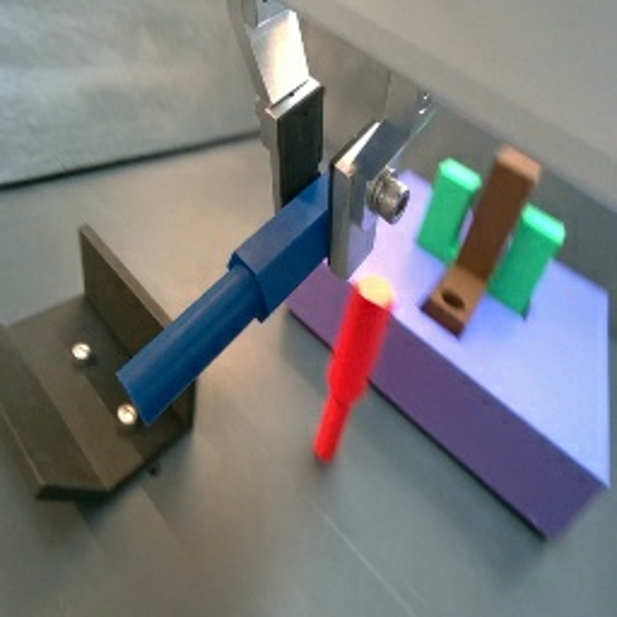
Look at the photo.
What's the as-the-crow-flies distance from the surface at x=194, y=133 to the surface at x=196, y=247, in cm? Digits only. 18.5
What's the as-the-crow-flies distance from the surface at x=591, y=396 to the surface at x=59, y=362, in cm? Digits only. 35.6
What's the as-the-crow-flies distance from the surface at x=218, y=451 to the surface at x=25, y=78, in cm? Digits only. 34.4
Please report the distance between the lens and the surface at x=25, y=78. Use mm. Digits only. 361
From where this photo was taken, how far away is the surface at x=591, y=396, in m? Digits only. 0.260
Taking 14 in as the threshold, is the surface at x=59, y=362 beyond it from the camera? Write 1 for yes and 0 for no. 0
